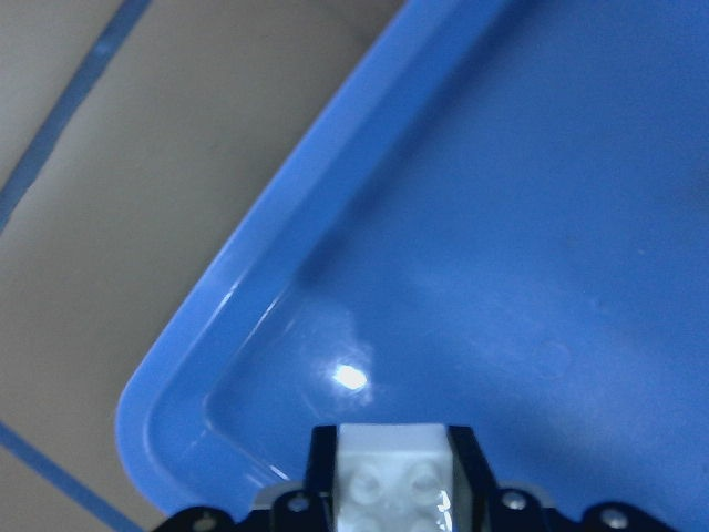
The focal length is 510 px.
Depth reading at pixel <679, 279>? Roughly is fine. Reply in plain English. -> The camera is separated from pixel <679, 279> by 21 centimetres.
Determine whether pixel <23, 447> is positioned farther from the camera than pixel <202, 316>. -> yep
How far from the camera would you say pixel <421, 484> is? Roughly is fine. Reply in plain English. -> Pixel <421, 484> is at a depth of 14 centimetres.
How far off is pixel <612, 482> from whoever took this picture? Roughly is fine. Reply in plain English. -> The picture puts pixel <612, 482> at a depth of 23 centimetres.
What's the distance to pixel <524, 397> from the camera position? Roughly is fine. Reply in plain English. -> Pixel <524, 397> appears at a camera distance of 22 centimetres.
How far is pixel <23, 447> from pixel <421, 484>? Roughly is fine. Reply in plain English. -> The 3D distance between pixel <23, 447> and pixel <421, 484> comes to 22 centimetres.
